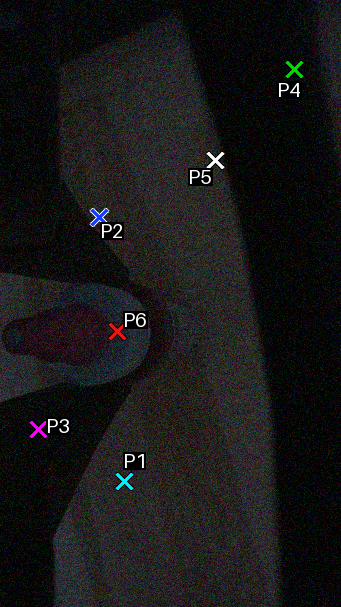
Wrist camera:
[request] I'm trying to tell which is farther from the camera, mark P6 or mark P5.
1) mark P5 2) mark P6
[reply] 1) mark P5
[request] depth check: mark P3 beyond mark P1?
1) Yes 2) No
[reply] 2) No
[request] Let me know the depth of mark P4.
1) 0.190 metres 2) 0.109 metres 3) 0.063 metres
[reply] 1) 0.190 metres
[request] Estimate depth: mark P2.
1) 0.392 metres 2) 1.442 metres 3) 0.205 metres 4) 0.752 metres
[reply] 3) 0.205 metres
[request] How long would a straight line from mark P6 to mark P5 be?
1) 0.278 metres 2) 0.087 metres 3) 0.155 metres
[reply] 3) 0.155 metres
